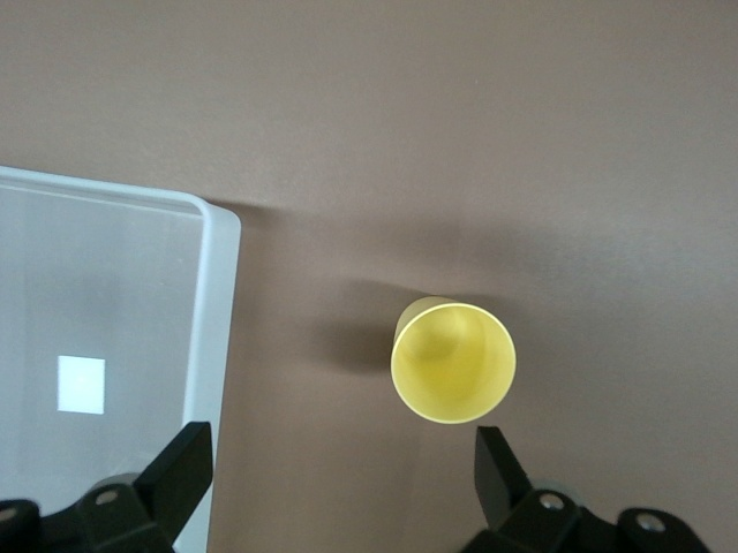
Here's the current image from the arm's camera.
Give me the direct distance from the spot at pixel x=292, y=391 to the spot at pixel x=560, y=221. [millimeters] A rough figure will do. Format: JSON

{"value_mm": 249}

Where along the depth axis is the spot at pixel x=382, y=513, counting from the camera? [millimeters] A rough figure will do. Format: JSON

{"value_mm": 374}

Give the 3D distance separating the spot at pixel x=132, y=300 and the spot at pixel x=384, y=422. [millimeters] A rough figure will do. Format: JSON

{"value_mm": 220}

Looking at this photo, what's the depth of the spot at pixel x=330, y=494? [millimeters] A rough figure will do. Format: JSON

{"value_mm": 370}

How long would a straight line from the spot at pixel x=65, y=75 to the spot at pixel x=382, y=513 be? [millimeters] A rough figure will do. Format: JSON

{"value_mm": 416}

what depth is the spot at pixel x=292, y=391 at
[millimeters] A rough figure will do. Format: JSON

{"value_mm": 356}

